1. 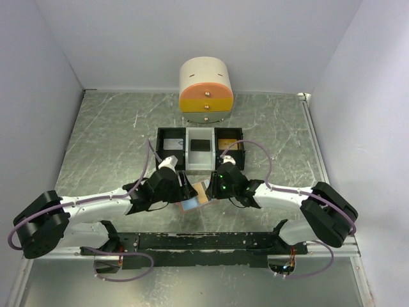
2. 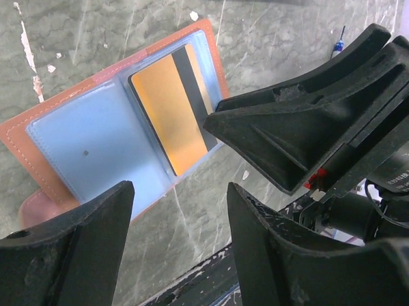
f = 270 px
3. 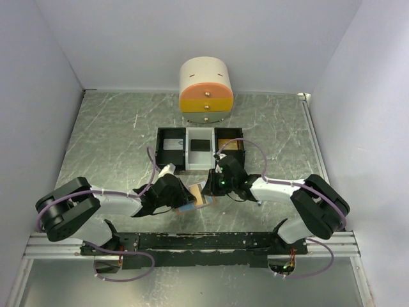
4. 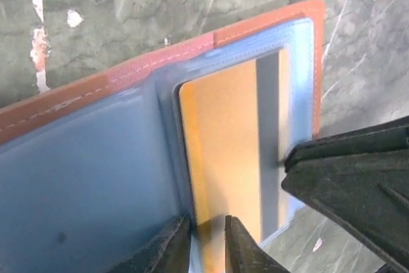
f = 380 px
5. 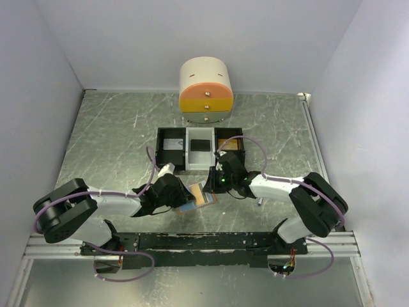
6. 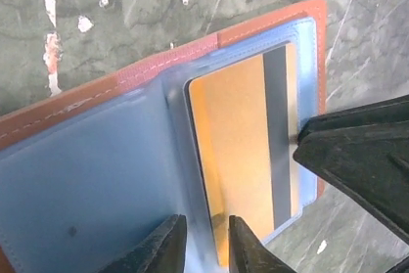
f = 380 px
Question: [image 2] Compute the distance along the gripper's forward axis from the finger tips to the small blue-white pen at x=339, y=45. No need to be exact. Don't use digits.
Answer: Twenty-five centimetres

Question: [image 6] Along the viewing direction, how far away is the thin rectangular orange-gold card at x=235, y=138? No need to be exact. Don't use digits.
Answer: Fifteen centimetres

